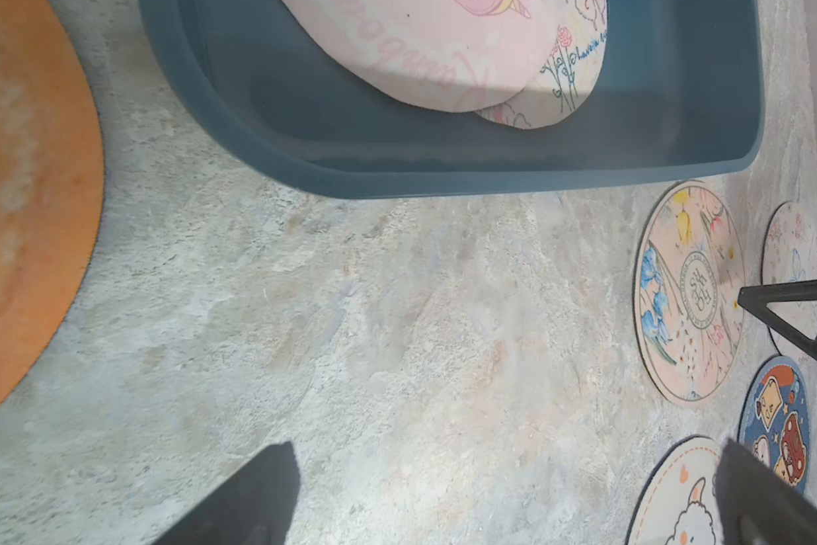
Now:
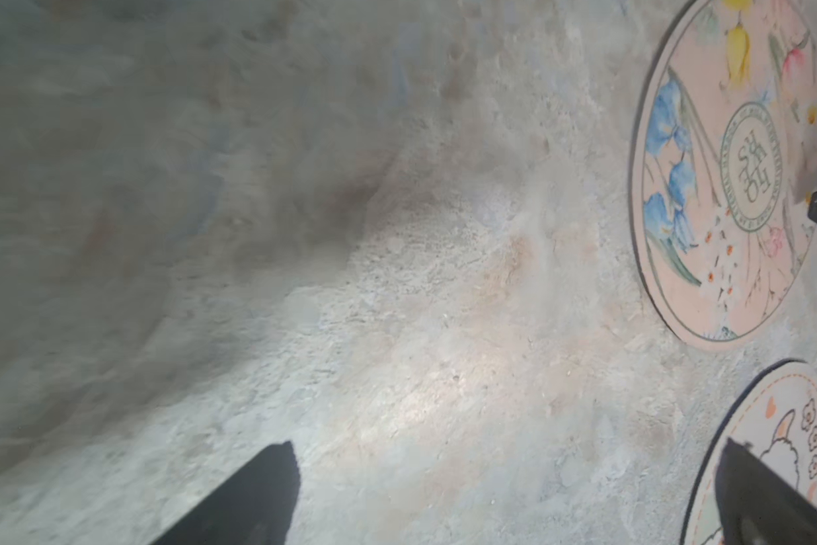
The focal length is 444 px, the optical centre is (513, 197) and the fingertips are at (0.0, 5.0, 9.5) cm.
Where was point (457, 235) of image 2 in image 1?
[463, 340]
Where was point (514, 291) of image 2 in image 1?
[496, 376]
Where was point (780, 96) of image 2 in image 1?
[710, 245]
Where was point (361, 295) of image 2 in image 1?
[408, 377]
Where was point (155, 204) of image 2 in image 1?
[314, 325]
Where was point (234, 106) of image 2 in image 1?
[355, 271]
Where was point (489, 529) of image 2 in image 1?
out of view
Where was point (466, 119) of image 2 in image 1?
[470, 271]
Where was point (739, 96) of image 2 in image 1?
[687, 249]
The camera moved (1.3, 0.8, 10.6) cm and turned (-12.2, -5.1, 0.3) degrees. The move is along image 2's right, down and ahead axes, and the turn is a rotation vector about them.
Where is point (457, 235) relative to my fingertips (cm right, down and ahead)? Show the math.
In image 1: (463, 340)
Lens distortion: small
Without the rotation = (463, 340) rotated by (12.2, 5.1, -0.3) degrees = (505, 241)
Shift in x = 505 - 457 = 48 px
Pixels from centre = 505 - 513 = -8 px
Depth = (focal length * move right - pixels from centre * move ahead) / shift = (444 * 1.3 - (-8) * 10.6) / 48 = (577.2 - (-84.8)) / 48 = 662 / 48 = 13.8 cm
Right of the camera = (x - centre x) * depth / focal length = (457 - 513) * 13.8 / 444 = -1.7 cm
Down from the camera = (y - centre y) * depth / focal length = (235 - 197) * 13.8 / 444 = 1.2 cm
Offset = (right, down, depth) - fingertips = (-1.7, 1.2, 13.8) - (0.0, 5.0, 9.5) = (-1.7, -3.8, 4.3) cm
Is that point where the fingertips would close? no
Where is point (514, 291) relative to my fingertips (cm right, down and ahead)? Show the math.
In image 1: (496, 376)
Lens distortion: small
Without the rotation = (496, 376) rotated by (12.2, 5.1, -0.3) degrees = (536, 273)
Shift in x = 536 - 514 = 22 px
Pixels from centre = 536 - 513 = 23 px
Depth = (focal length * move right - pixels from centre * move ahead) / shift = (444 * 1.3 - 23 * 10.6) / 22 = (577.2 - 243.8) / 22 = 333.4 / 22 = 15.2 cm
Right of the camera: about 0.1 cm
Down from the camera: about 3.0 cm
Offset = (right, down, depth) - fingertips = (0.1, 3.0, 15.2) - (0.0, 5.0, 9.5) = (0.1, -2.0, 5.7) cm
Is that point where the fingertips would close? no
